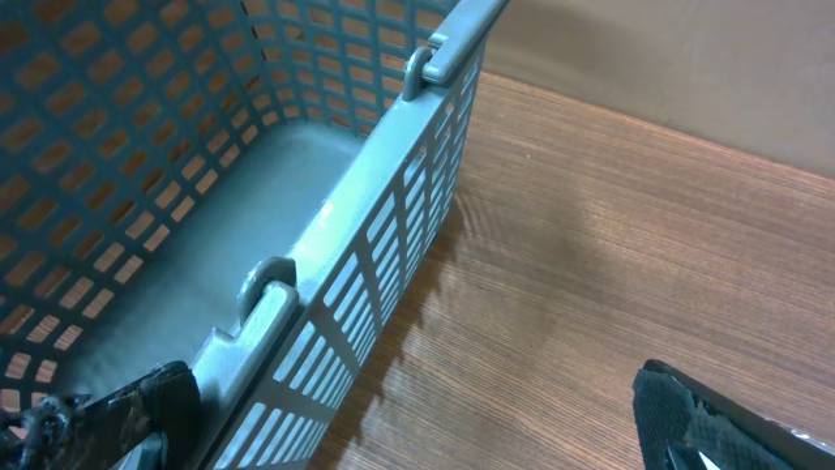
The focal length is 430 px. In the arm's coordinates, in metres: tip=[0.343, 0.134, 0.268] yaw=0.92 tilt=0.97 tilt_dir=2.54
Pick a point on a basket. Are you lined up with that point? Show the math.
Basket: at (163, 93)
Spot straight below the gripper: (439, 448)
Offset right in the image ≈ -0.222 m
Offset up in the image ≈ 0.253 m
Image right, in the arm's axes = (cos(yaw), sin(yaw)) = (cos(0.92), sin(0.92)) = (0.606, 0.796)
Image up, in the arm's axes = (-sin(yaw), cos(yaw)) = (-0.796, 0.606)
Move = offset right × image right + offset up × image up = -0.222 × (0.606, 0.796) + 0.253 × (-0.796, 0.606) = (-0.336, -0.023) m
Goal = tip + move = (0.343, 0.134) + (-0.336, -0.023) = (0.007, 0.111) m
Distance to move = √((-0.336)² + (-0.023)²) = 0.337 m
Lined up (within 0.02 m)? 0.337 ≥ 0.02, so no
